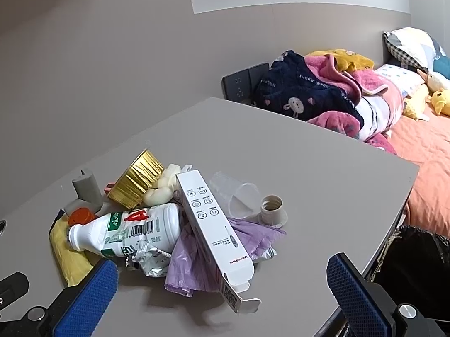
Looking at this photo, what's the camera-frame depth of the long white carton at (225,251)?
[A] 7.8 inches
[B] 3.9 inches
A
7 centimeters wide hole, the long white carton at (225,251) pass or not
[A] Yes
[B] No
A
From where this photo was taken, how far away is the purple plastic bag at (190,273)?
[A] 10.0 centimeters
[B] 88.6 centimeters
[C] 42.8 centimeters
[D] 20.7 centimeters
D
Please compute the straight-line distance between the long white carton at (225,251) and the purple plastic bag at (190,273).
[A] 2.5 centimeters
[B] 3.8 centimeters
B
